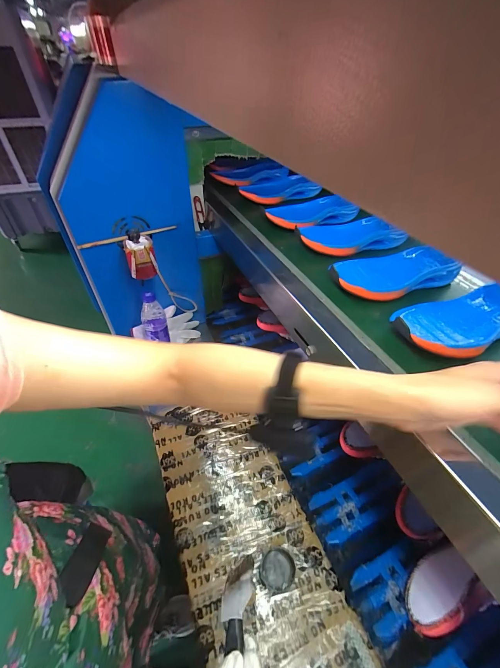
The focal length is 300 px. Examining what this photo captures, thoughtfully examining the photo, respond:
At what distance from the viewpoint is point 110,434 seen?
1.384 metres

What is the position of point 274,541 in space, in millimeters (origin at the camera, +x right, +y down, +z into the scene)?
(46, 382, 554)

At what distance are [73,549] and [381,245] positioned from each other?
682 mm

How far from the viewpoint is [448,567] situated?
0.516 m

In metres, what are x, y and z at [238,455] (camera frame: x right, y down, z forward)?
(-0.026, 0.274, 0.674)

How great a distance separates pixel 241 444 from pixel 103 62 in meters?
0.823

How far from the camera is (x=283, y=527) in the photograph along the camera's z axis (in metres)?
0.572

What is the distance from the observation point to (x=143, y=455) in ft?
4.473

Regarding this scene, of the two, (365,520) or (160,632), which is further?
(160,632)

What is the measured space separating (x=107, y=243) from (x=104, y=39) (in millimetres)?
366

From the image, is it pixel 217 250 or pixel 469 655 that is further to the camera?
pixel 217 250

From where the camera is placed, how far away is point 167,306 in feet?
2.896

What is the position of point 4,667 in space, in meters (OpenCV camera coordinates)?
(-0.142, 0.193, 0.177)

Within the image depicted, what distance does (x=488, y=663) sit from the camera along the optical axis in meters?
0.477

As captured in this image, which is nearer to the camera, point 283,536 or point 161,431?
point 283,536

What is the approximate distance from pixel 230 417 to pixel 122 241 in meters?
0.491

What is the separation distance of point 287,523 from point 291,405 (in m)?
0.414

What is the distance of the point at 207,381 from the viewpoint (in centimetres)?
31.1

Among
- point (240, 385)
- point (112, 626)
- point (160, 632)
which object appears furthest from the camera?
point (160, 632)

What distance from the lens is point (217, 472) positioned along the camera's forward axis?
0.649 metres

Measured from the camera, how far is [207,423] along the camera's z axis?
28.71 inches

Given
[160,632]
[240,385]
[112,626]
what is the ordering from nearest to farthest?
[240,385] → [112,626] → [160,632]

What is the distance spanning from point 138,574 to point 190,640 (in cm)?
72.2
